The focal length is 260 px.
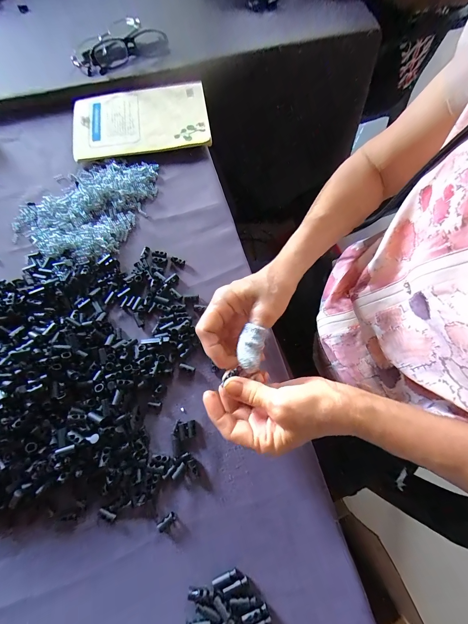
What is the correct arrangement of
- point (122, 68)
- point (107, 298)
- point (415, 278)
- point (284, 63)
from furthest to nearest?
point (284, 63), point (122, 68), point (107, 298), point (415, 278)

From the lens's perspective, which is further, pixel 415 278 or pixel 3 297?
pixel 3 297

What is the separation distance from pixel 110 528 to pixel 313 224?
0.38 meters

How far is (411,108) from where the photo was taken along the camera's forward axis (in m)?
0.27

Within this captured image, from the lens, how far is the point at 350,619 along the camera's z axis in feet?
0.80

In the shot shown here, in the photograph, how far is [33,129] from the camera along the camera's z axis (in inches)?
17.12

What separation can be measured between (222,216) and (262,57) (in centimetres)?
34.9

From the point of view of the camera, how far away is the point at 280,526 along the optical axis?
0.27 m

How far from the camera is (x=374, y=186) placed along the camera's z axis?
1.095ft

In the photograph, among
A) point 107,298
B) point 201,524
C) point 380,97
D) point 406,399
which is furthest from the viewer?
point 380,97

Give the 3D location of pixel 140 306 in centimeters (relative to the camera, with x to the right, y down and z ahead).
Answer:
(-11.6, -0.7, 33.1)

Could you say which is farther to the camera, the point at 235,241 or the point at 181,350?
the point at 235,241

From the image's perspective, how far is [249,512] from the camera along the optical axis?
273 mm

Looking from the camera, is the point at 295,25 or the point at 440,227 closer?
the point at 440,227

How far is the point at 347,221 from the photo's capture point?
12.94 inches

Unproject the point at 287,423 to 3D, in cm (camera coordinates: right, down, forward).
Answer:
(4.3, 9.0, 21.3)

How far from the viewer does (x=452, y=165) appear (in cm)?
20.7

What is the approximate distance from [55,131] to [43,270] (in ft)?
0.88

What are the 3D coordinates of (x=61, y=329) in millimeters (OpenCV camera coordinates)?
(-201, 21, 309)

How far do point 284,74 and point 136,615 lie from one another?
2.750ft

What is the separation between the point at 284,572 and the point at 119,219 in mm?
453

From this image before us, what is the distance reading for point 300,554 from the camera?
262mm

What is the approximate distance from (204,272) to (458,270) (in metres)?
0.26
